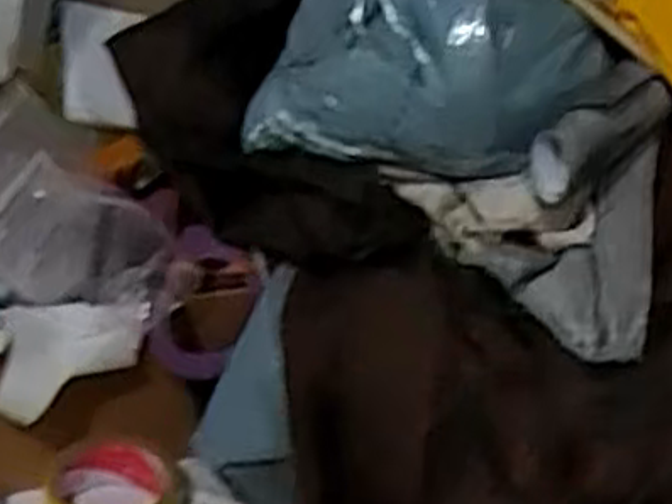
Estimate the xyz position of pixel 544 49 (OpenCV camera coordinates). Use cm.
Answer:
(14.6, -14.2, 82.2)

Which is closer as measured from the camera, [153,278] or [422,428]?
[153,278]

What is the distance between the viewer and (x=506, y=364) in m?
0.878

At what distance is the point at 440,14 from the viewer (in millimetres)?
834

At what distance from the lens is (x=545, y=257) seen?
2.857 feet

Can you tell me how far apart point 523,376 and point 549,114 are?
0.196 meters

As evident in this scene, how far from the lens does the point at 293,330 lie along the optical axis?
865 millimetres

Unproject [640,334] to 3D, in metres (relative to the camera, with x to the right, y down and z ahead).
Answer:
(0.221, 0.059, 0.862)

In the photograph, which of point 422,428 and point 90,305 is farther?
point 422,428

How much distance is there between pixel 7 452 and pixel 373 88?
37.8cm

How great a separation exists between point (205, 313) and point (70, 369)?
117 millimetres

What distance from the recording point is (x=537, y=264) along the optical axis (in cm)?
87.5

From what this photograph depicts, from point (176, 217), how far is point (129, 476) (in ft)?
0.651

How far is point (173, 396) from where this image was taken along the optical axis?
868 millimetres

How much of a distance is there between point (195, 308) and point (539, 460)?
28.0 centimetres

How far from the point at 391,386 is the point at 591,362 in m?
0.147

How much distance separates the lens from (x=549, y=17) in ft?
2.759

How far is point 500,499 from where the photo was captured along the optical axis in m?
0.892

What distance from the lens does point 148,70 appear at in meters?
0.877

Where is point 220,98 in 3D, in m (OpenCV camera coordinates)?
(-0.089, -0.119, 0.901)
